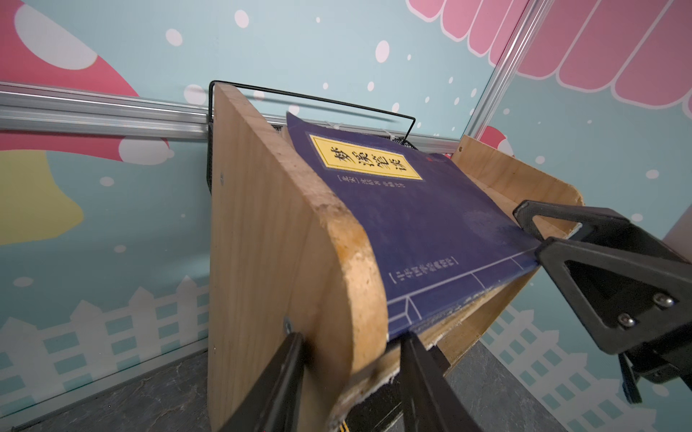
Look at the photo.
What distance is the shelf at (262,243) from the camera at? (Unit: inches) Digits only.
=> 4.9
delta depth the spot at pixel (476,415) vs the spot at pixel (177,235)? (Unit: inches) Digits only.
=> 6.3
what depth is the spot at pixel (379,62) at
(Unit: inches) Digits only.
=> 16.8
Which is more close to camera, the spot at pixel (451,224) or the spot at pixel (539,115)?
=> spot at pixel (451,224)
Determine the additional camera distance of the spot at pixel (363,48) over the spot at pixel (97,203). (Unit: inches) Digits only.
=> 4.1
